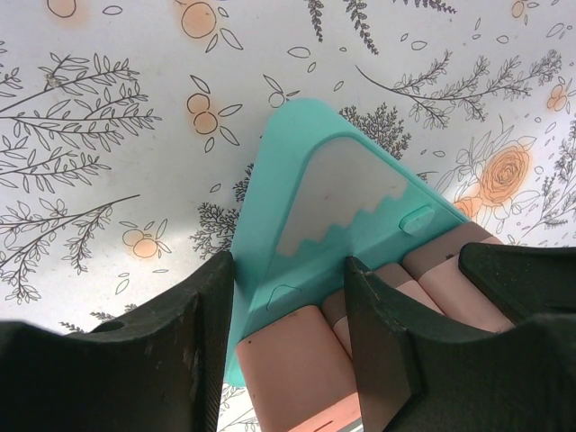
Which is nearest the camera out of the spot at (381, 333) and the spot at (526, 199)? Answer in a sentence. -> It's the spot at (381, 333).
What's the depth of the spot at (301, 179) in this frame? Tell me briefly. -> Approximately 111 mm.
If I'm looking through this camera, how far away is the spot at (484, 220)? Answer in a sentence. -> The spot at (484, 220) sits about 232 mm away.
